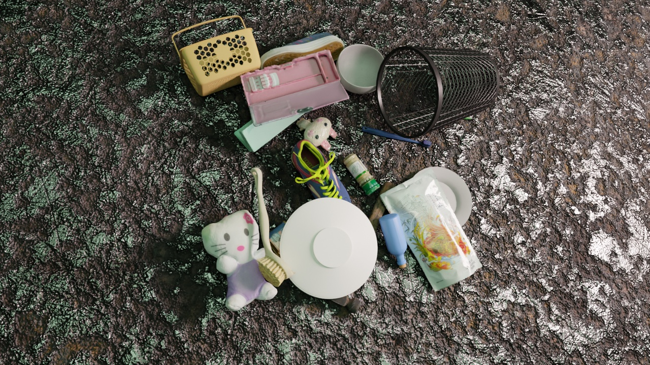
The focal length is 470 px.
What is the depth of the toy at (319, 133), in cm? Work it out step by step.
Edge pixels: (300, 130), (335, 131)
Real size across the line of sight ~ 8.8 cm
Size in pixels = sqrt((335 - 300)**2 + (131 - 130)**2) = 35 px
Depth = focal length * real size / size in pixels = 470 * 8.8 / 35 = 118.2 cm
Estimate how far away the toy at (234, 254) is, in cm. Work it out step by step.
Edge pixels: (230, 214), (260, 300)
Real size across the line of sight ~ 20.3 cm
Size in pixels = sqrt((260 - 230)**2 + (300 - 214)**2) = 91 px
Depth = focal length * real size / size in pixels = 470 * 20.3 / 91 = 104.8 cm
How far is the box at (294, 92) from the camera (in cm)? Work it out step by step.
Edge pixels: (247, 102), (339, 74)
Real size across the line of sight ~ 23.0 cm
Size in pixels = sqrt((339 - 247)**2 + (102 - 74)**2) = 96 px
Depth = focal length * real size / size in pixels = 470 * 23.0 / 96 = 112.6 cm
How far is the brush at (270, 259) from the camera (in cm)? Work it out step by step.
Edge pixels: (251, 168), (286, 279)
Real size across the line of sight ~ 25.5 cm
Size in pixels = sqrt((286 - 251)**2 + (279 - 168)**2) = 116 px
Depth = focal length * real size / size in pixels = 470 * 25.5 / 116 = 103.3 cm
